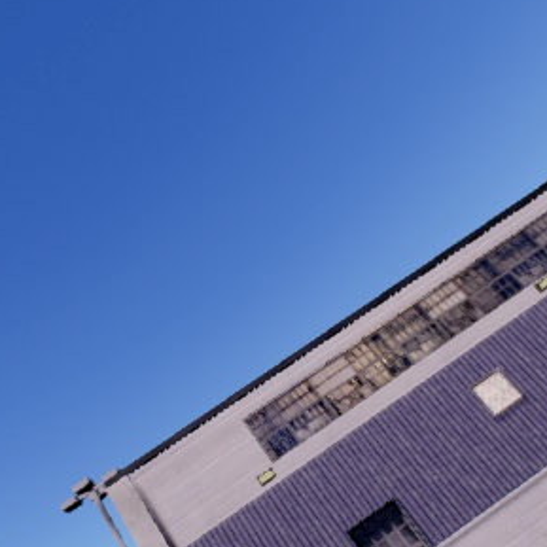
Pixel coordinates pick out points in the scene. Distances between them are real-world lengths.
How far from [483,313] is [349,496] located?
6494 mm

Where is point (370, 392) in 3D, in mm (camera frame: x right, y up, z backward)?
(2615, -3459, -16753)

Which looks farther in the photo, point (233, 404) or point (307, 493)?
point (233, 404)

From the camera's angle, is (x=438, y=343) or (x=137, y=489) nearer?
(x=137, y=489)

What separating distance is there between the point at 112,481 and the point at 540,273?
1341cm

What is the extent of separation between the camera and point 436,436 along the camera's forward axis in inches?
627

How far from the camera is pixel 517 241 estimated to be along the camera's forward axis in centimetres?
1877

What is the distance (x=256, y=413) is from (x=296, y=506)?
2.79 meters

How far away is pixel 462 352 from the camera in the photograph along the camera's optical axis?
17012 millimetres

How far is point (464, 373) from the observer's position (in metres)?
16.7

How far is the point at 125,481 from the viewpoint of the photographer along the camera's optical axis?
15557 mm

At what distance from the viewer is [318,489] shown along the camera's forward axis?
15384 millimetres

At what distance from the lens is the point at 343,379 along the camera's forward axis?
1699 cm

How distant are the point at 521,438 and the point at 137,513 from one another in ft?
33.5

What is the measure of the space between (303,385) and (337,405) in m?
1.12

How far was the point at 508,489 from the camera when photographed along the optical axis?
1516 centimetres

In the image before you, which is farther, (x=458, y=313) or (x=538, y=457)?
(x=458, y=313)

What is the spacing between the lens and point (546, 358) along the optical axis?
16.8 metres

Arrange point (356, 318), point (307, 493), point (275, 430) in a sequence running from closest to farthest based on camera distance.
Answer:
1. point (307, 493)
2. point (275, 430)
3. point (356, 318)

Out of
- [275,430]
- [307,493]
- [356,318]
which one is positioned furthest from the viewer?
[356,318]

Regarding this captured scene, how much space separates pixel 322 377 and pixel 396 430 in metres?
2.47

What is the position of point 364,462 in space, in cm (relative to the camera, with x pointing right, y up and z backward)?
(236, -512, -1567)

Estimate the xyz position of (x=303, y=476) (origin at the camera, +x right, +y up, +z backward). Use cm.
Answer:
(78, -550, -1558)
